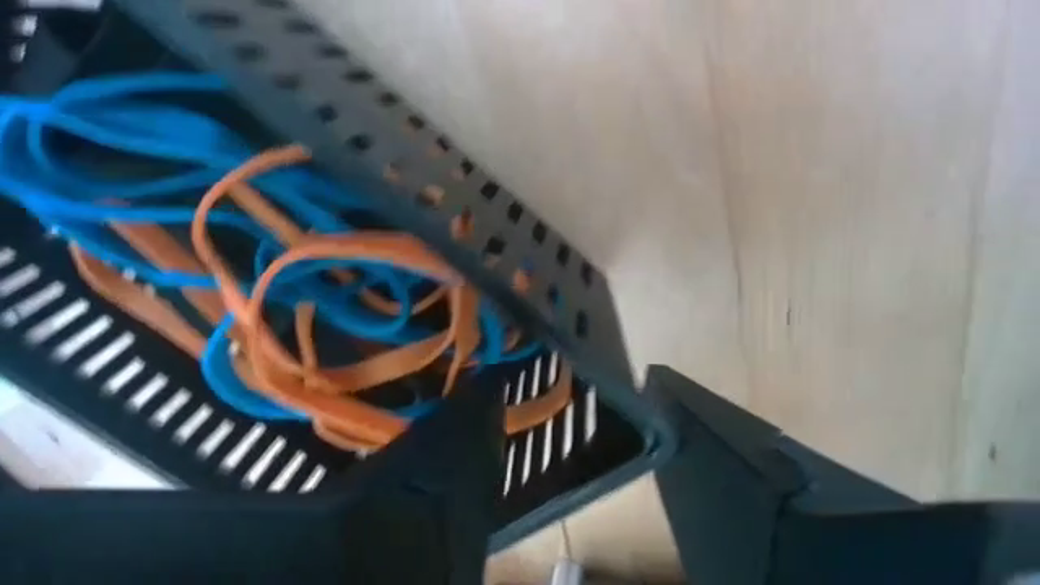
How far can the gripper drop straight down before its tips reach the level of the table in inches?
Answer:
1.3
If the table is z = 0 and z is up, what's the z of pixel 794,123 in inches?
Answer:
0.0
